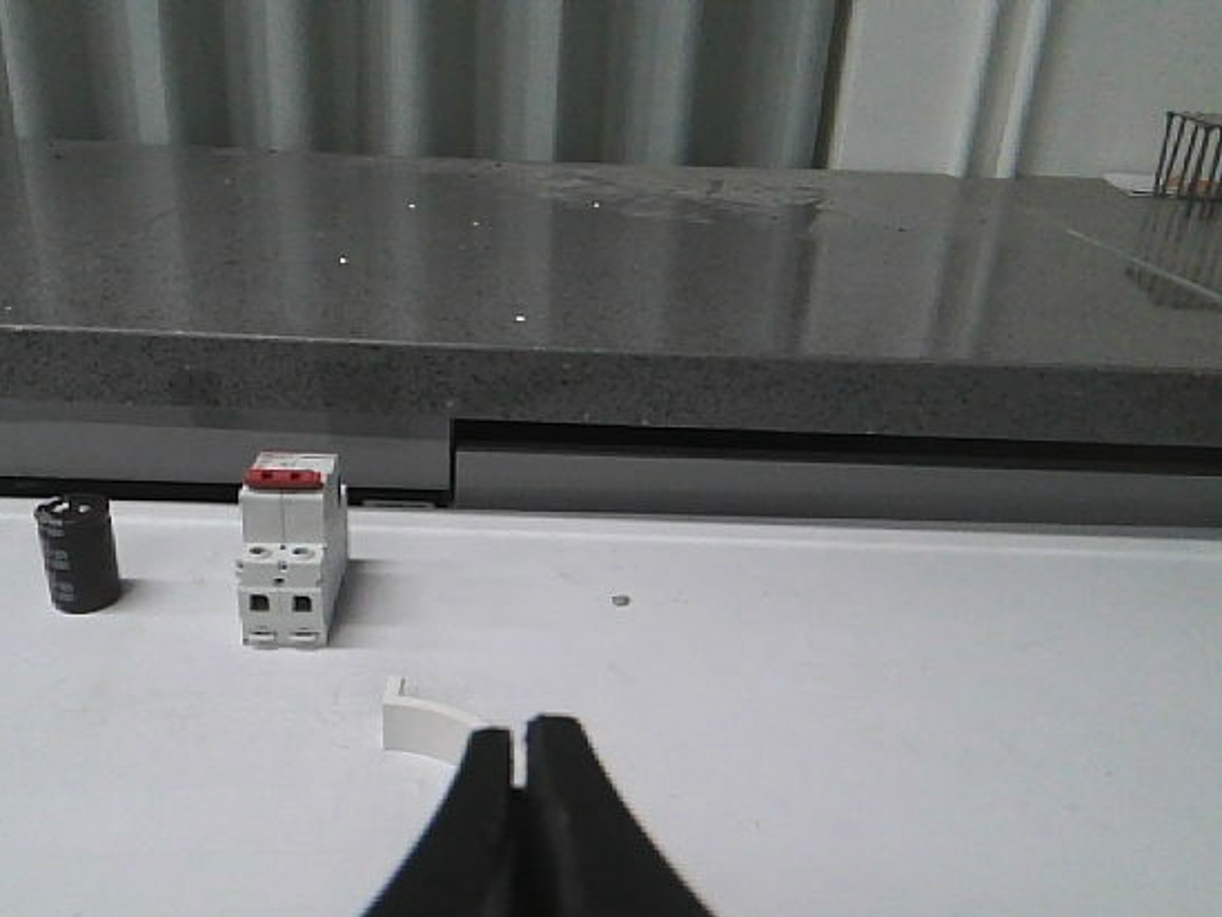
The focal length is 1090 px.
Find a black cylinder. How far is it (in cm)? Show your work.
Location: (74, 521)
Opposite edges: (68, 494), (91, 610)
Size in the image = sqrt((91 - 68)^2 + (610 - 494)^2) = 118 px
Actual size: about 5.2 cm
Distance from the camera = focal length * actual size / size in the image = 1090 * 5.2 / 118 = 48.0 cm
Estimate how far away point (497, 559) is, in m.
0.545
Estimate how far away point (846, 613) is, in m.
0.509
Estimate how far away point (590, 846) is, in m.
0.087
